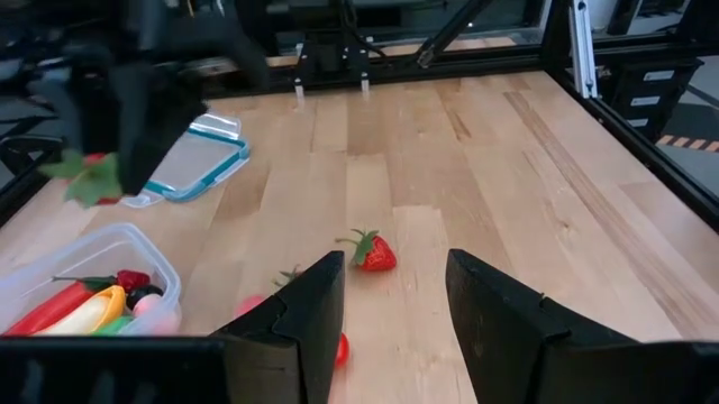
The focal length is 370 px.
**Question:** If the blue-rimmed lid were picked up and set down at the small red toy strawberry at (375, 258), which way would it have moved across the image: left or right?
**Answer:** right

**Question:** Will moving the gripper forward by 29 cm overshoot the blue-rimmed lid at the fingertips? True or false?
**Answer:** false

**Question:** To end up at the blue-rimmed lid, does the small red toy strawberry at (375, 258) have to move farther from the camera or closer to it?
**Answer:** farther

